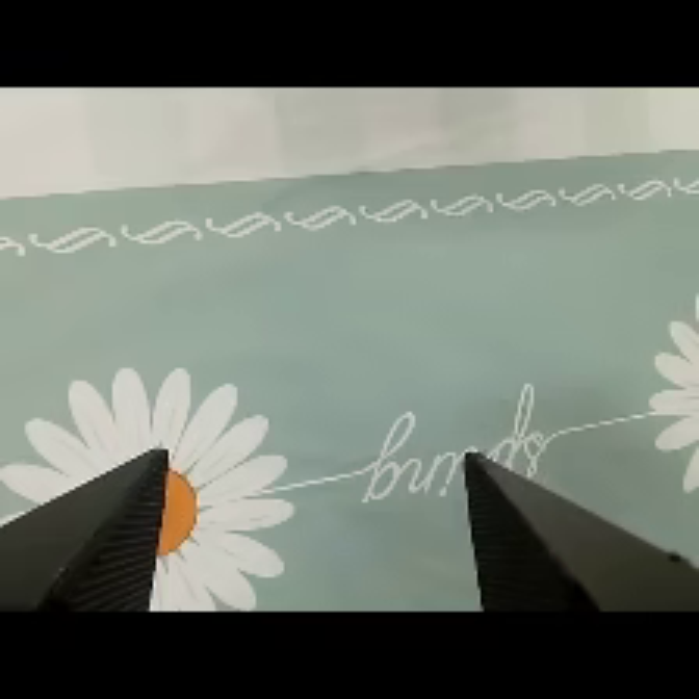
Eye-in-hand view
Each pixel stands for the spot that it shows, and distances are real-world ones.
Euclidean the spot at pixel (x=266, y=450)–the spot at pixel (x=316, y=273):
0.081 m.
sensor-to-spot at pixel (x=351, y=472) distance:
0.340 m.
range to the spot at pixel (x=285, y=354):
0.329 m.
